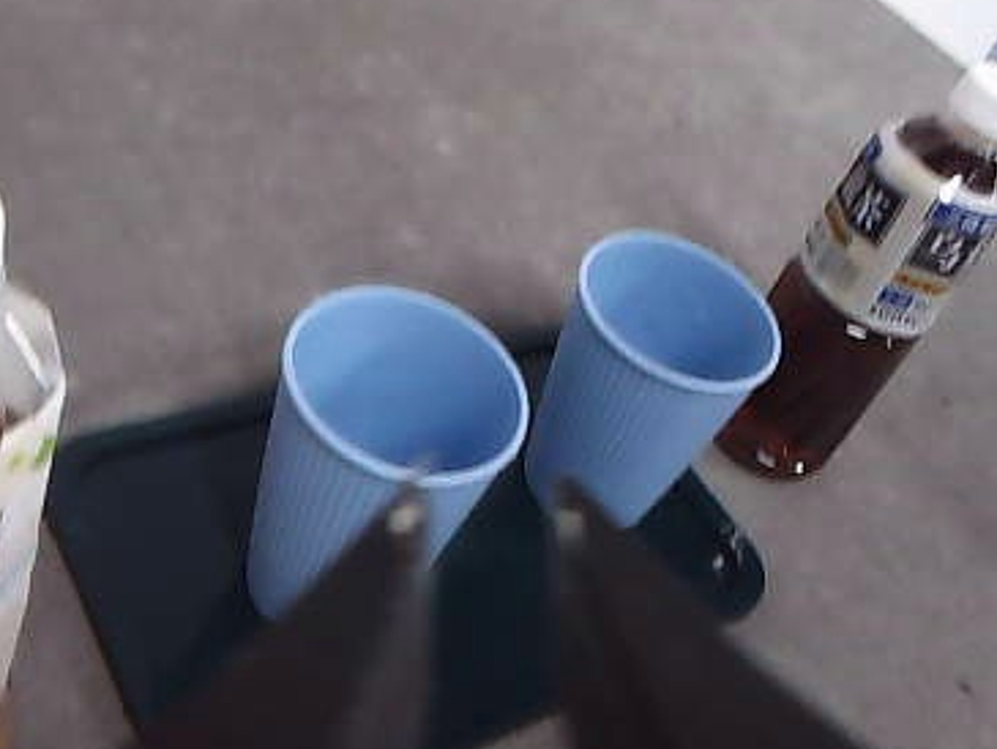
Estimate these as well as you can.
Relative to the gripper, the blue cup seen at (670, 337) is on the right.
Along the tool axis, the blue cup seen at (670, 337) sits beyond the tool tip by 36.7 cm.
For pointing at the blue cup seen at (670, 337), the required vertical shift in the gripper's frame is down.
